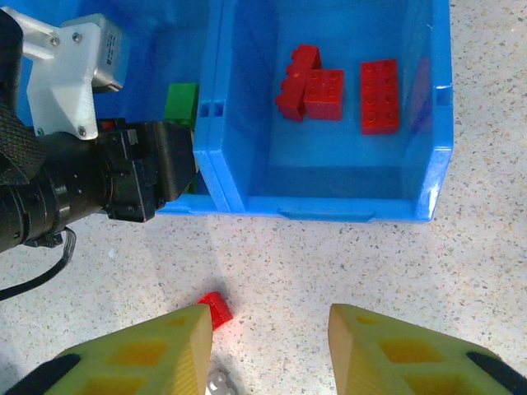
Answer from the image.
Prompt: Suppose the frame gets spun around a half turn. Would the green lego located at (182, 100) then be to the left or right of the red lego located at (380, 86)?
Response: right

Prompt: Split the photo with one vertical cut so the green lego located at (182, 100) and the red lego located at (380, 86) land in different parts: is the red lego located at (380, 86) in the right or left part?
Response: right

